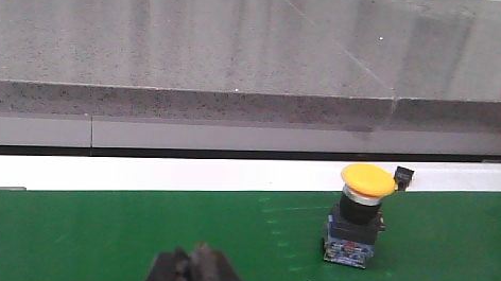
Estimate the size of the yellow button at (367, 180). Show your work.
Real span ~ 3.7 cm
Edge pixels: (343, 180), (393, 180)
Span in pixels = 393 - 343 = 50 px
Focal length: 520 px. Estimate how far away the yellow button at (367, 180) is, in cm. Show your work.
Depth = focal length * real span / span in pixels = 520 * 3.7 / 50 = 38.5 cm
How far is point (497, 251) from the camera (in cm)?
43.8
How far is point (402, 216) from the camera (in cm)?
46.9
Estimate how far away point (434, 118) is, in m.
0.678
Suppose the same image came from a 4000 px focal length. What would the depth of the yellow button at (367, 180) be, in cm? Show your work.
Depth = focal length * real span / span in pixels = 4000 * 3.7 / 50 = 296.0 cm
